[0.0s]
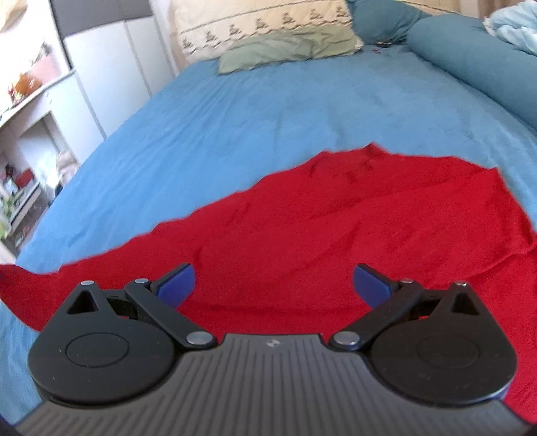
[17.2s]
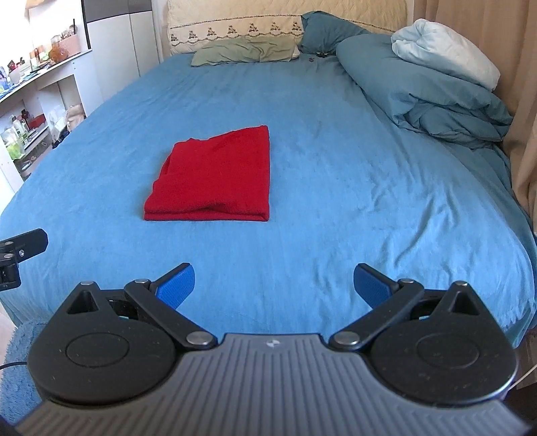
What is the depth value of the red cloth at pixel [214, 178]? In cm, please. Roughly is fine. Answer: 49 cm.
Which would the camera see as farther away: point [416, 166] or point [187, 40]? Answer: Point [187, 40].
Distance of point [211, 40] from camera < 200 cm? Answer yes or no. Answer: Yes.
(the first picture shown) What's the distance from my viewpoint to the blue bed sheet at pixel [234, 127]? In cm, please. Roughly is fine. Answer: 56 cm.
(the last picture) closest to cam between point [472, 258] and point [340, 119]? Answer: Point [472, 258].
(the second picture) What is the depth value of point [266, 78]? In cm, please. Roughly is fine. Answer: 108 cm.
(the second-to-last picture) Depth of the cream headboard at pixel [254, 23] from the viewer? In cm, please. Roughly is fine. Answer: 107 cm.
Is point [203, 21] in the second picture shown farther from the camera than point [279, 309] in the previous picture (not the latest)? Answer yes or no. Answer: Yes.
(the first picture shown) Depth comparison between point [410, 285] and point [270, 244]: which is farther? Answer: Point [270, 244].
